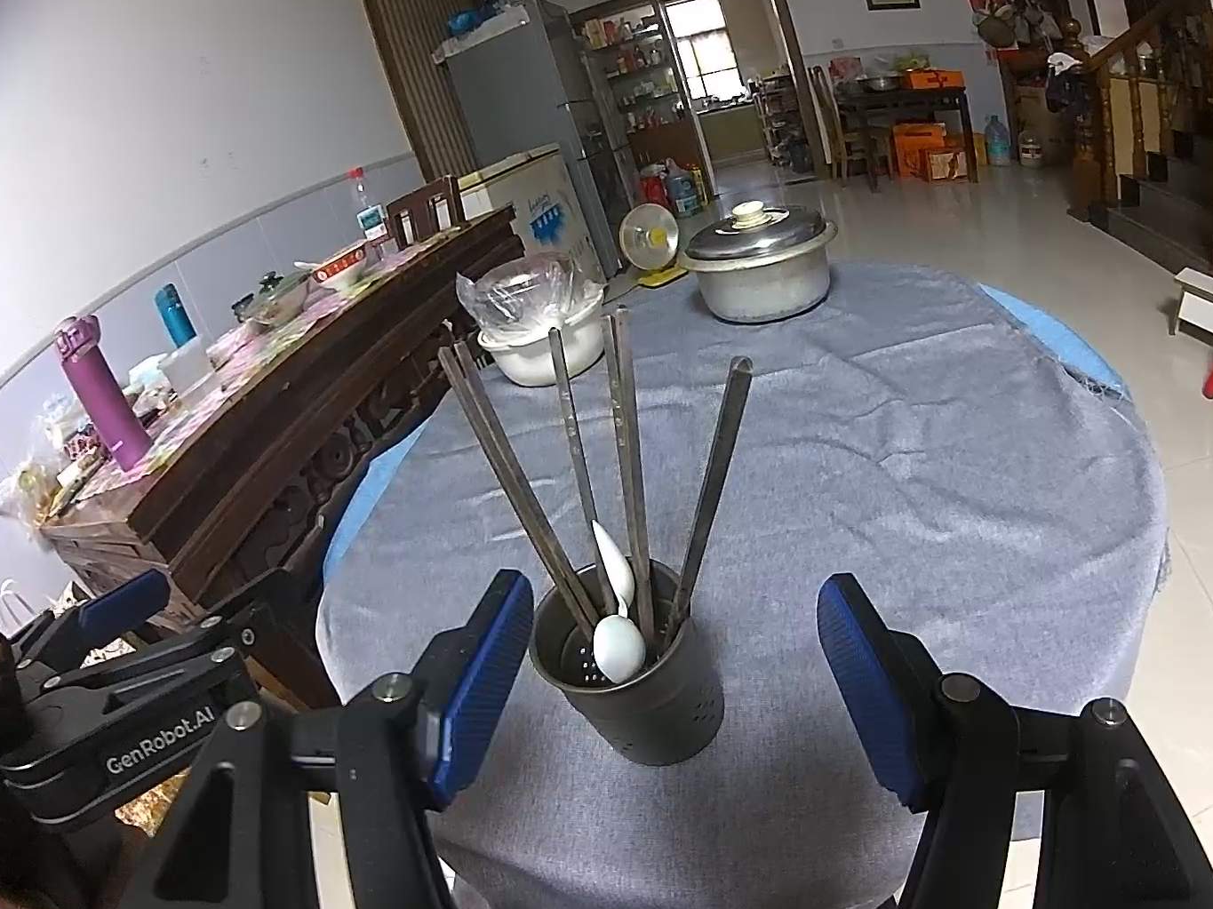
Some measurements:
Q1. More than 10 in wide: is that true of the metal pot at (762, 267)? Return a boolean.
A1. False

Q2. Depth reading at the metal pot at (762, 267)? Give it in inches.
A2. ~24.9 in

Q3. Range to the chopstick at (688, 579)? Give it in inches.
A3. ~8.1 in

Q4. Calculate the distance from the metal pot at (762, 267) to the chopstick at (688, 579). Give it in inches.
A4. ~20.1 in

